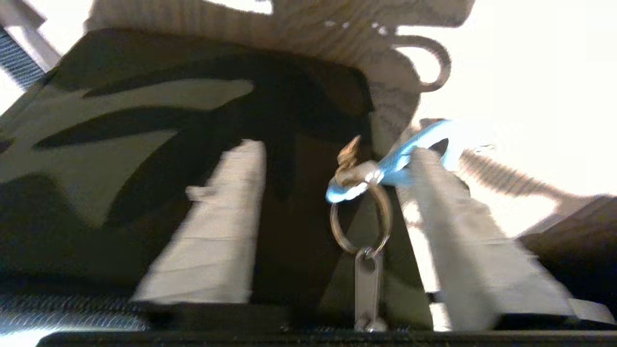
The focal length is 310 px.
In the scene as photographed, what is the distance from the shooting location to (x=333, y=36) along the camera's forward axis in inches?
8.12

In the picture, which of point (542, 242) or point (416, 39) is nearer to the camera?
point (416, 39)

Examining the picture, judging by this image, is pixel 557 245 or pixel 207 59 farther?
pixel 557 245

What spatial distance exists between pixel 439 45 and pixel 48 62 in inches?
11.15

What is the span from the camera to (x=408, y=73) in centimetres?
22.4

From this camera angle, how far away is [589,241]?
0.351m

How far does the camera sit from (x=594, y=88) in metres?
0.224

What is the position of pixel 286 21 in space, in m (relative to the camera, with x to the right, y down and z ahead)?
(-0.015, -0.099, 0.200)

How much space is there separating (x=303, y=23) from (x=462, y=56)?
0.364 ft

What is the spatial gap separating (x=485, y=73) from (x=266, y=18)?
158mm

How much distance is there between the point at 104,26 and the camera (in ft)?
0.683

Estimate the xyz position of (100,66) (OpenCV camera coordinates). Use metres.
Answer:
(-0.118, -0.061, 0.174)

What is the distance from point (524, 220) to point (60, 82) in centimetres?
42.4

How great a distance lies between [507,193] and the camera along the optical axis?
1.025 feet

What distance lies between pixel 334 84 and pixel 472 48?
0.318 feet

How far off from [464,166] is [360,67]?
5.69 inches

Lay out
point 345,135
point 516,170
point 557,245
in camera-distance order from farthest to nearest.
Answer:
point 557,245, point 516,170, point 345,135

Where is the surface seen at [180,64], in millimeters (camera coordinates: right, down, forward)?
(-79, -67, 189)

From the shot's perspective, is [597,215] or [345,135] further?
[597,215]

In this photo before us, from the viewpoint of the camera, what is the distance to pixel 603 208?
0.317 metres

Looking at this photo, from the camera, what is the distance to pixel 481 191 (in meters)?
0.311

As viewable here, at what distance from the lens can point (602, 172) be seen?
0.925ft

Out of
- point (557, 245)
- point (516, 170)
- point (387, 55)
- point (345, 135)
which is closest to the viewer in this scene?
point (345, 135)
